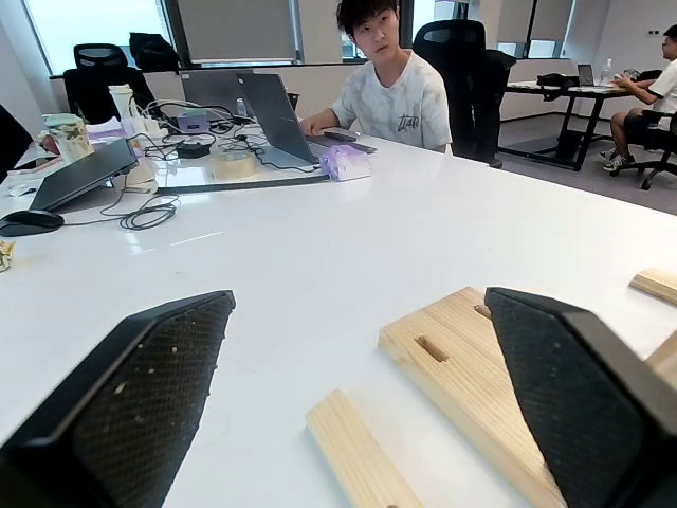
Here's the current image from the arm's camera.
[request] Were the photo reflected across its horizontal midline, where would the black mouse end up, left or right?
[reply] left
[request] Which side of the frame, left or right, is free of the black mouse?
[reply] right
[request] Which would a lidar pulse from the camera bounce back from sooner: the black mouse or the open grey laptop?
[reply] the black mouse
